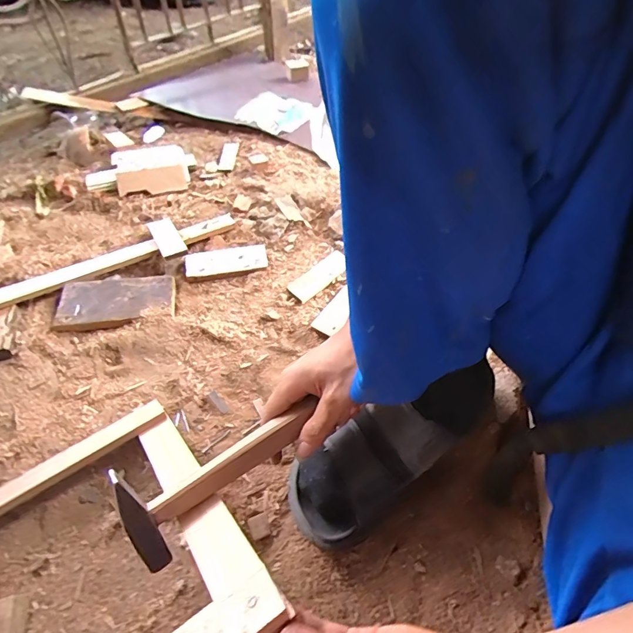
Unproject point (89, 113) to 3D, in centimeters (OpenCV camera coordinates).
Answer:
(-57.9, -51.9, 106.9)

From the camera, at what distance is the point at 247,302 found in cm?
61.9

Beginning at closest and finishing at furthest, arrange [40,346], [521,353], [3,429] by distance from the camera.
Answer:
[521,353]
[3,429]
[40,346]

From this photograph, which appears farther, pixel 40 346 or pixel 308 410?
pixel 40 346

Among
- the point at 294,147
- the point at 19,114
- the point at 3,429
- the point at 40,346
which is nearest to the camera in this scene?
the point at 3,429

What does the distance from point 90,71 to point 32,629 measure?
1767 millimetres

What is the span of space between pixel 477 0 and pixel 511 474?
43.0cm

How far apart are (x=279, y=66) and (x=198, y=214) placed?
685 millimetres

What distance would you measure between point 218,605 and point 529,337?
275 millimetres

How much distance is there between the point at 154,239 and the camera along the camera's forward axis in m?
0.673

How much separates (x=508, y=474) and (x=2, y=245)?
86.0cm

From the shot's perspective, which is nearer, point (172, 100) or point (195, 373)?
point (195, 373)

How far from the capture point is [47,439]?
1.567 ft

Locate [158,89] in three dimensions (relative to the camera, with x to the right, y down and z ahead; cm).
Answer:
(-39.6, -56.7, 104.7)

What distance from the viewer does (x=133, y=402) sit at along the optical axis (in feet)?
1.683

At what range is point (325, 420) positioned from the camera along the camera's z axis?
1.184 ft

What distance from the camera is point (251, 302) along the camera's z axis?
61.9 centimetres

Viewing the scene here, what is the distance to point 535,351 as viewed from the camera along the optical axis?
0.327m

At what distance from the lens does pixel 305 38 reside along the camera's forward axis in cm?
137.8

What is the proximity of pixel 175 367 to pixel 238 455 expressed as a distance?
9.16 inches

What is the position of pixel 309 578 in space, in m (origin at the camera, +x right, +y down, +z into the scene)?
(-0.006, 0.246, 0.393)

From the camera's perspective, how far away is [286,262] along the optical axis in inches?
26.40
